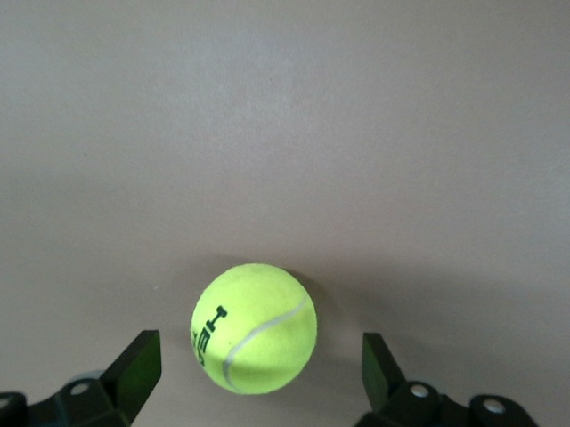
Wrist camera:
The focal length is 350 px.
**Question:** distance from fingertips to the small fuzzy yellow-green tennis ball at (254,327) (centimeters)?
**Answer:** 1.5 centimeters

